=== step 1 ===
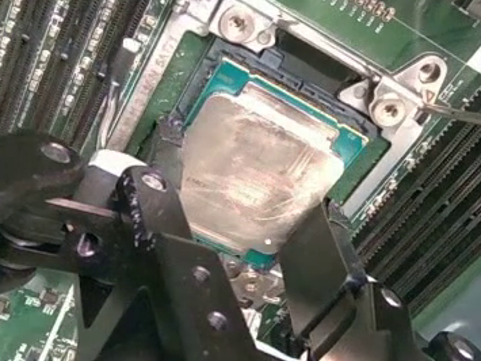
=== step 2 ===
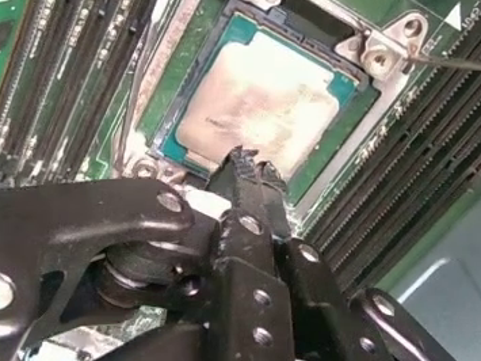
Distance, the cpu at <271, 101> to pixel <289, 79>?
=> 0.9 centimetres
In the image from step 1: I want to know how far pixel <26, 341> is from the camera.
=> 19.4 centimetres
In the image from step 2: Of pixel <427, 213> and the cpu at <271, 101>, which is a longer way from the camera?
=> pixel <427, 213>
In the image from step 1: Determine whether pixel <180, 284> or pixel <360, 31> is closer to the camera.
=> pixel <180, 284>
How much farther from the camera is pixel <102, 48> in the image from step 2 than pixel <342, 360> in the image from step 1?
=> 6.0 centimetres
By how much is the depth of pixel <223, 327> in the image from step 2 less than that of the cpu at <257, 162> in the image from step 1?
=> 6.4 centimetres
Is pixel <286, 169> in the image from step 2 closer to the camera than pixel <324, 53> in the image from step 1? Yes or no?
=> no
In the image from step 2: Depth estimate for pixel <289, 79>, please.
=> 17.0 centimetres
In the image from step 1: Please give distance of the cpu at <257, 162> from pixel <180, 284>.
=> 6.6 centimetres
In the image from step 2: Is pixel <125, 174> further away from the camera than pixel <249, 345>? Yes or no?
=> yes
